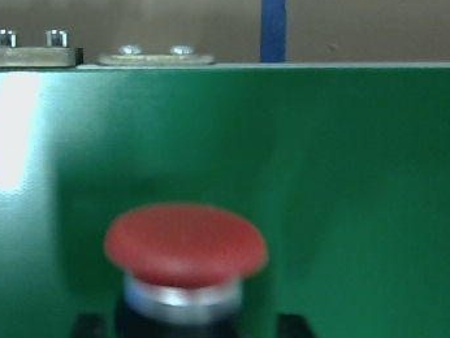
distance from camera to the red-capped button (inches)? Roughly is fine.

6

